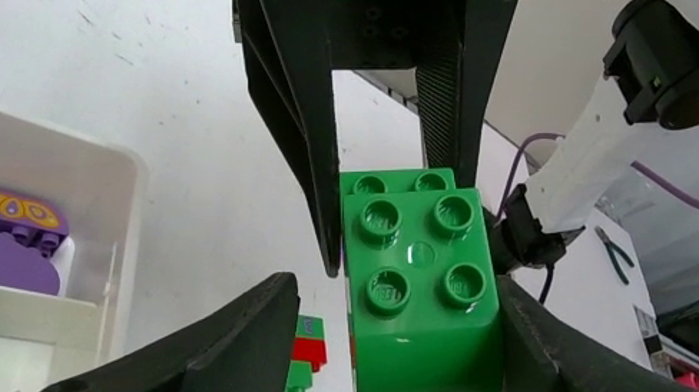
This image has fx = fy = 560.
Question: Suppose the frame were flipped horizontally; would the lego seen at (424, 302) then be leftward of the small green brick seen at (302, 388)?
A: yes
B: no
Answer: A

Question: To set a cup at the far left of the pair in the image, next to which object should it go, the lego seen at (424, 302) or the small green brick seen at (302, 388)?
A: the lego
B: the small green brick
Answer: B

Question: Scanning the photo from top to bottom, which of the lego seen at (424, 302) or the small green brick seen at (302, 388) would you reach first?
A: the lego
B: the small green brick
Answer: A

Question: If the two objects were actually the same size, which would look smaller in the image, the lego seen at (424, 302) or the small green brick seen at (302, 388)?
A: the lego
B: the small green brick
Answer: B

